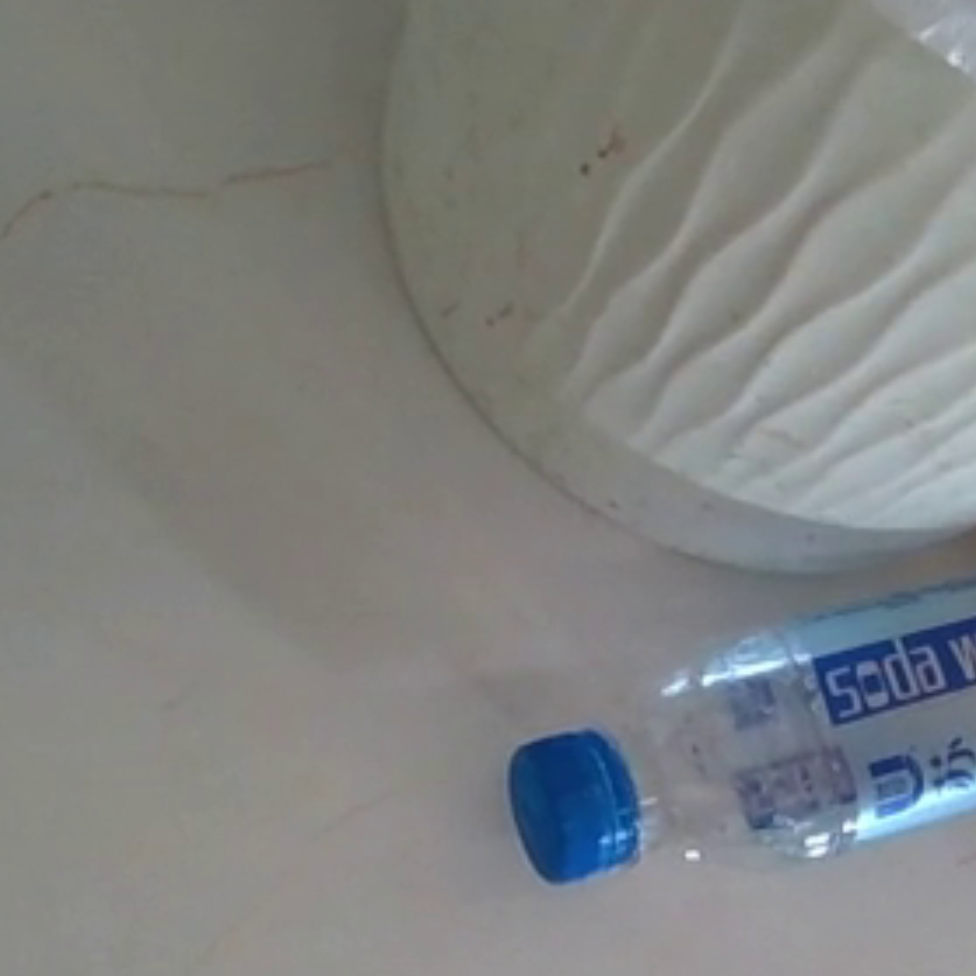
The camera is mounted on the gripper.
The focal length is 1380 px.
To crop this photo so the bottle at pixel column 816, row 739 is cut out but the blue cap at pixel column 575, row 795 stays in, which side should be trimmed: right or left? right
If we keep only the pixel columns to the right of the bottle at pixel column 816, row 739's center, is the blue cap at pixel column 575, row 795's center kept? no
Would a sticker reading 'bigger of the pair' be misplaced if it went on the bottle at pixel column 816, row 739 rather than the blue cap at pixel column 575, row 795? no
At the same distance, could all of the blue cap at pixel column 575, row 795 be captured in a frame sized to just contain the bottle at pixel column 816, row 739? yes
